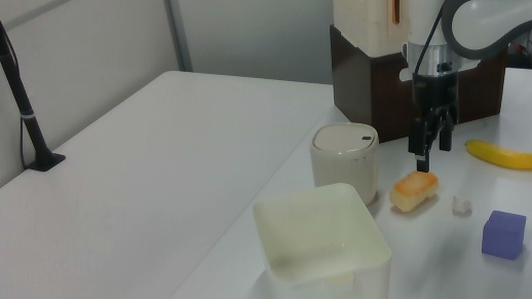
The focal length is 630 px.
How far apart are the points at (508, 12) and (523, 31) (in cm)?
3.3
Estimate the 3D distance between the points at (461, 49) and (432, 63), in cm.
11.0
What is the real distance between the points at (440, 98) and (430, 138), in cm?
6.9
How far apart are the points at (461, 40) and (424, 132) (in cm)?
19.5
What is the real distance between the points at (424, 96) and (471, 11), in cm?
20.5
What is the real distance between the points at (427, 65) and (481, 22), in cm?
16.0
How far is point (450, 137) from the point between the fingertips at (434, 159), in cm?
5.2
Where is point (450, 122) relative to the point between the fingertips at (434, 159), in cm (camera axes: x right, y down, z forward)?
2.3, -6.2, -2.6
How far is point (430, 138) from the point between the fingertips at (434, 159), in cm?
7.6
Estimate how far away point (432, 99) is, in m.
1.020
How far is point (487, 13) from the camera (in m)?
0.829
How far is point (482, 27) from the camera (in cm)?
83.7
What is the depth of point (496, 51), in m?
0.865
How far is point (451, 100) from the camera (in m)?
1.026
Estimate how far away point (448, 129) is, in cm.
112.5
